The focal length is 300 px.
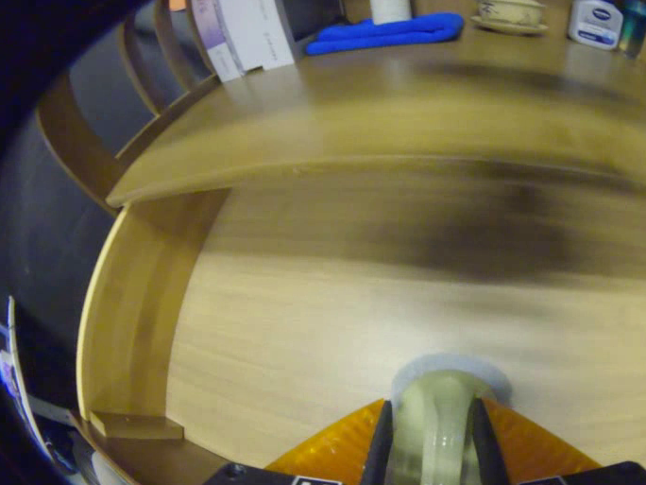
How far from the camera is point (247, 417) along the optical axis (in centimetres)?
18.8

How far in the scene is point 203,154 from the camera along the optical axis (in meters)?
0.18

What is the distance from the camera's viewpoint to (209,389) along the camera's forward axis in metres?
0.21

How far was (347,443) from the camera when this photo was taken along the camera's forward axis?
8.8 centimetres

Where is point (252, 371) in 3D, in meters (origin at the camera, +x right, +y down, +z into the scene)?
(-0.062, 0.105, 0.210)

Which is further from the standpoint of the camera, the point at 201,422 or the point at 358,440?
the point at 201,422

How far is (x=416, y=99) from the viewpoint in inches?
5.32

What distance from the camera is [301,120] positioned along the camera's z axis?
15.5 centimetres

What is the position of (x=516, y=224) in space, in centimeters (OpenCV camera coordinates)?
(15.2, -2.1, 20.9)

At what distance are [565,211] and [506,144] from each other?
165 millimetres

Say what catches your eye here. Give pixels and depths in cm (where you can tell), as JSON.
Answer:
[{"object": "boxed pack", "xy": [255, 9]}, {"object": "white jar", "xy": [596, 22]}, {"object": "wooden countertop", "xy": [438, 119], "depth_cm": 11.9}, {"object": "pulled-out wooden drawer", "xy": [277, 335], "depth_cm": 22.2}, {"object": "folded blue cloth", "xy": [386, 34]}, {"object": "teal container", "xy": [635, 25]}]

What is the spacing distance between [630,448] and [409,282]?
0.743ft

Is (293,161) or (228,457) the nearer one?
(293,161)

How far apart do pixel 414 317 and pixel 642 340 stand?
0.18 meters

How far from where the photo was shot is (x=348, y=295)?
223 millimetres

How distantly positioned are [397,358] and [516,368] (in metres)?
0.08

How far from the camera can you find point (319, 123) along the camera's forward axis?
146 mm

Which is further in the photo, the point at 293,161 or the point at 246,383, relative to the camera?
the point at 246,383
